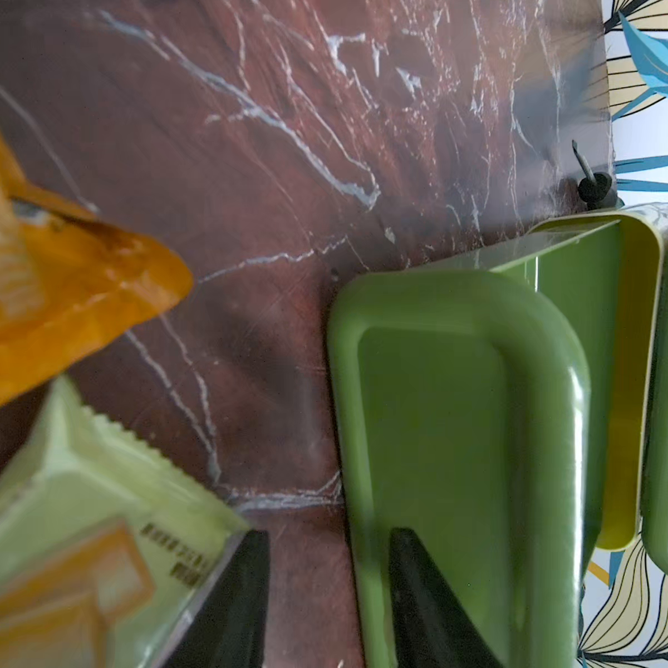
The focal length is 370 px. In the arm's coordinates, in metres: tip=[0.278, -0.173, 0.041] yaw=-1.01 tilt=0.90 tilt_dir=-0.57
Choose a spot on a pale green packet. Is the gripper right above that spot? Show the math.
Pale green packet: at (52, 544)
Where the gripper would land: (263, 504)
Error right in the picture ≈ -0.054 m
Error up in the picture ≈ 0.025 m (measured parallel to the ground, though from here the point appears below the landing spot)
Picture right, in the arm's axes = (cos(yaw), sin(yaw)) = (cos(-1.01), sin(-1.01)) = (0.532, -0.847)
Picture up, in the arm's axes = (-sin(yaw), cos(yaw)) = (0.847, 0.532)
Move = error right × picture right + error up × picture up = -0.054 × (0.532, -0.847) + 0.025 × (0.847, 0.532) = (-0.008, 0.059) m
New position = tip + move = (0.278, -0.173) + (-0.008, 0.059) = (0.270, -0.114) m
Length of the move = √((-0.008)² + 0.059²) = 0.060 m
Lined up (within 0.02 m)? 0.060 ≥ 0.02, so no
